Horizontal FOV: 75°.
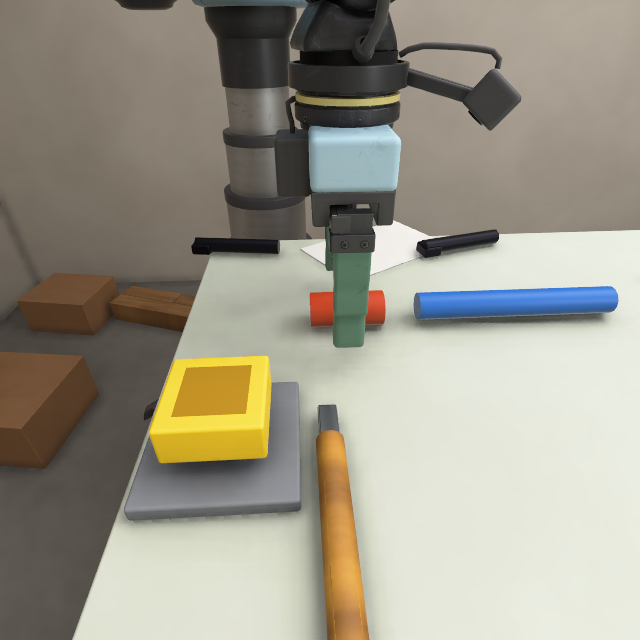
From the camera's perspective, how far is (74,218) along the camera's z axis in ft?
5.769

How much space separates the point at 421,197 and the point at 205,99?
0.933 metres

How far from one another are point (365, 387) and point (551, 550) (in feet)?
0.434

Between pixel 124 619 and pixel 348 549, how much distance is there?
9.6 cm

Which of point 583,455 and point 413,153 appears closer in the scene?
point 583,455

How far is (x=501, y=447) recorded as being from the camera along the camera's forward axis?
9.53 inches

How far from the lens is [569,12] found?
1.445 m

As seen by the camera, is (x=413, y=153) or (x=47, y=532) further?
(x=413, y=153)

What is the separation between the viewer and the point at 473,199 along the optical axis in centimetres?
180.6

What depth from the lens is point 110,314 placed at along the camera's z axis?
170.0 cm

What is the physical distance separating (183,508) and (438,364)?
190mm

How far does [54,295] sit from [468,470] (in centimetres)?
174.0

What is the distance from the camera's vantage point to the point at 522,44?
1.491 metres

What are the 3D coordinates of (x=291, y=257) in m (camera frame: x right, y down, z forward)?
(-0.030, -0.066, 0.445)

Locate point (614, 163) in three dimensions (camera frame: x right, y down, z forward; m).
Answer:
(1.228, -0.653, 1.751)

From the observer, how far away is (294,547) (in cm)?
19.6

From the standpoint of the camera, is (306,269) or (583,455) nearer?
(583,455)

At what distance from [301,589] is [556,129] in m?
1.959

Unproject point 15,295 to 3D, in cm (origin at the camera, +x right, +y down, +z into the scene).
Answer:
(-128.6, -10.3, 177.3)

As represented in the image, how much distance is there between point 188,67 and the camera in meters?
1.476

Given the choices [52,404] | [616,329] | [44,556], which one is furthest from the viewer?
[52,404]

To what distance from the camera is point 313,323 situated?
32.8 cm

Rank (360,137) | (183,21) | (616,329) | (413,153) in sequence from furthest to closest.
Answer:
(413,153) → (183,21) → (616,329) → (360,137)
